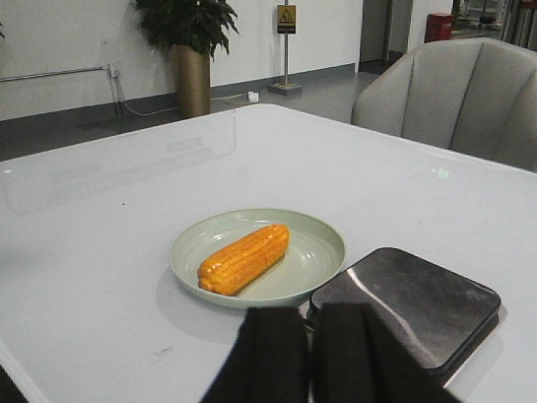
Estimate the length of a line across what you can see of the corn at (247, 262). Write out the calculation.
Physical size ≈ 4.4 cm
Edges: (234, 242), (257, 276)
Apparent size = √((257 - 234)² + (276 - 242)²) = 41 px
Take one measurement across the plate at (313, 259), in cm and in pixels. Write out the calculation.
Physical size ≈ 19.1 cm
Edges: (168, 258), (344, 258)
Apparent size = 344 - 168 = 176 px
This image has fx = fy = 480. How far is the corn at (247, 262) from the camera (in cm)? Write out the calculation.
Depth = focal length × physical size / apparent size = 480 × 4.4 / 41 = 51.5 cm
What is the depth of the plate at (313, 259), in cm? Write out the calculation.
Depth = focal length × physical size / apparent size = 480 × 19.1 / 176 = 52.1 cm
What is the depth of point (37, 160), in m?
0.843
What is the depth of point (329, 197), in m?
0.736
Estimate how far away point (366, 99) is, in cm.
122.8
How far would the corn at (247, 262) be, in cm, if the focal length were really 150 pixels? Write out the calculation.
Depth = focal length × physical size / apparent size = 150 × 4.4 / 41 = 16.1 cm
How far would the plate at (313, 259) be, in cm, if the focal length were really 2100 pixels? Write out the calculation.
Depth = focal length × physical size / apparent size = 2100 × 19.1 / 176 = 227.9 cm
